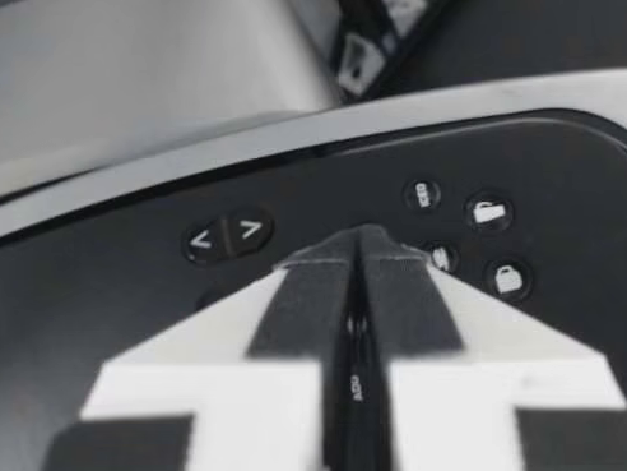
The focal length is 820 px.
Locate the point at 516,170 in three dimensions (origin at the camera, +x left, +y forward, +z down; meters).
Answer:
(-0.046, 0.182, -0.015)

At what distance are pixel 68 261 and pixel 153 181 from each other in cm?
2.8

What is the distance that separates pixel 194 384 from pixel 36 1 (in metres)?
0.205

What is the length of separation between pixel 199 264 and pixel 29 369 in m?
0.047

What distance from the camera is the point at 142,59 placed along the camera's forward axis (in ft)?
0.751

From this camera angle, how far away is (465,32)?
506mm

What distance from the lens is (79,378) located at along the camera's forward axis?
0.192 meters

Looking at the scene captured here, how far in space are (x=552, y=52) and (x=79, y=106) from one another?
0.342 metres

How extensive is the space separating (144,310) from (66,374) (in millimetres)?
24

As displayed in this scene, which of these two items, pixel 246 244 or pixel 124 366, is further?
pixel 246 244

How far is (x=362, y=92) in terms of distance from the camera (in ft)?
1.695

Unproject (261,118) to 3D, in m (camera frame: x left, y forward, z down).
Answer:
(0.013, 0.212, -0.031)

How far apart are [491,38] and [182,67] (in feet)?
1.047

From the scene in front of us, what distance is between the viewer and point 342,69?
20.50 inches

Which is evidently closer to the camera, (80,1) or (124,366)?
(124,366)

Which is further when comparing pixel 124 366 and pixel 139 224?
pixel 139 224

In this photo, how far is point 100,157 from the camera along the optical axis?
213 mm

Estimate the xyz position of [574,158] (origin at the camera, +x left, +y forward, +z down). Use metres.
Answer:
(-0.059, 0.181, -0.017)

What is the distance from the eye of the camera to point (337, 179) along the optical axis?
0.620 feet

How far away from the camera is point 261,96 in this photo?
0.219 metres

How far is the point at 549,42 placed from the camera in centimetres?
48.6

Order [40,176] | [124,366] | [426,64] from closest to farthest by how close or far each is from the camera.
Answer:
[124,366]
[40,176]
[426,64]

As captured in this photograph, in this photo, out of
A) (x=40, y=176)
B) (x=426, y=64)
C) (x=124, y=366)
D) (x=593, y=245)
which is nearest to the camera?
(x=124, y=366)
